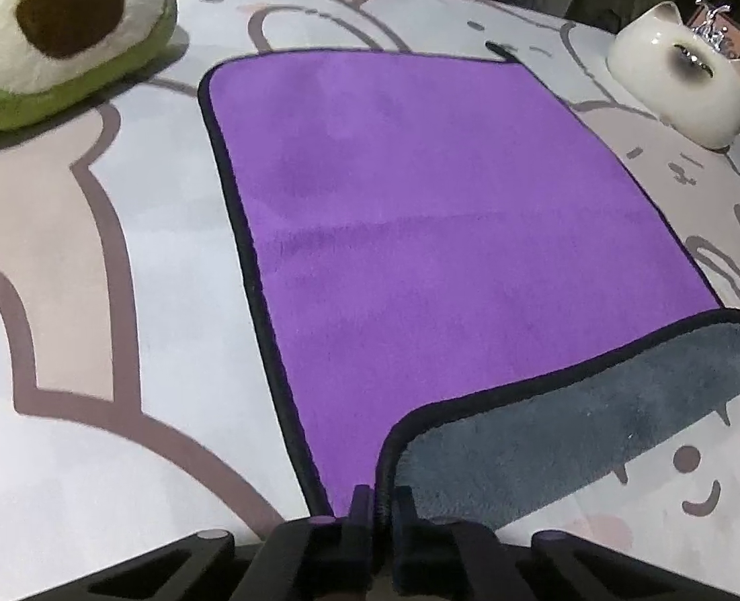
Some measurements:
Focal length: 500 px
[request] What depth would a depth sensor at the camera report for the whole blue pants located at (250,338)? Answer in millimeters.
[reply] This photo doesn't show any whole blue pants.
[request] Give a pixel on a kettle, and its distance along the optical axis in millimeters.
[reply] I can't spot any kettle.
